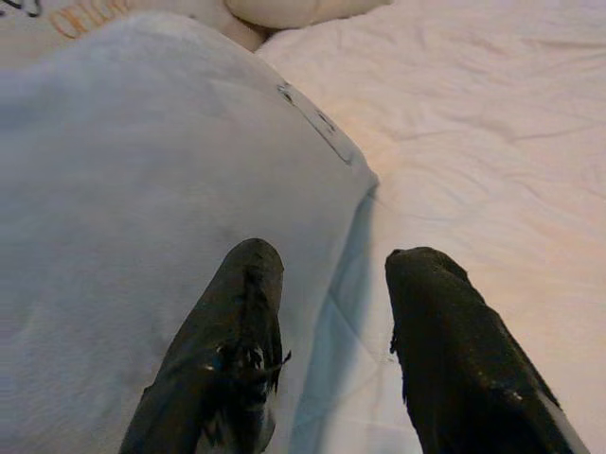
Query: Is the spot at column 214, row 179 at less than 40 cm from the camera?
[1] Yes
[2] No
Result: 1
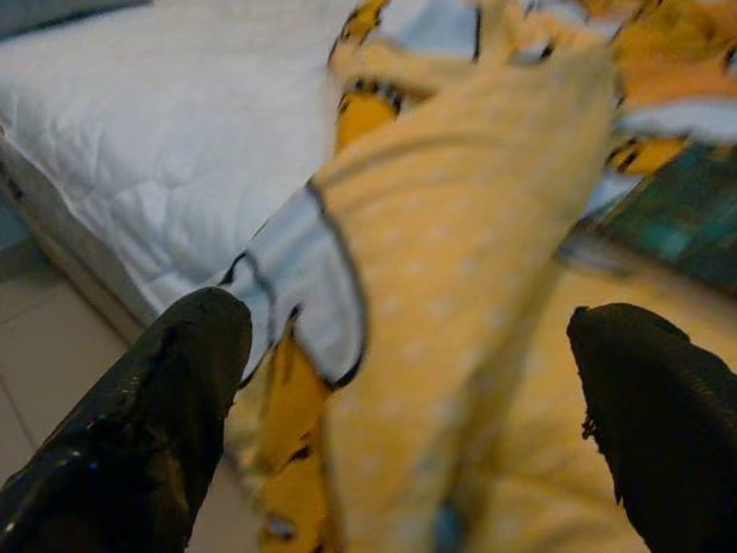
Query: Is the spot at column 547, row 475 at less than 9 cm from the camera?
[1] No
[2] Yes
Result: 1
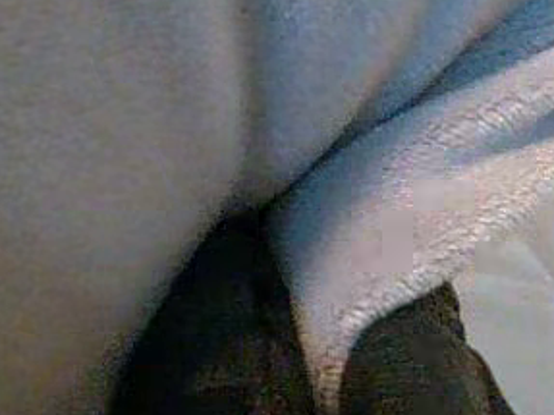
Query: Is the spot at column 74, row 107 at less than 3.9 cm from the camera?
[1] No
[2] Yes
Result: 1
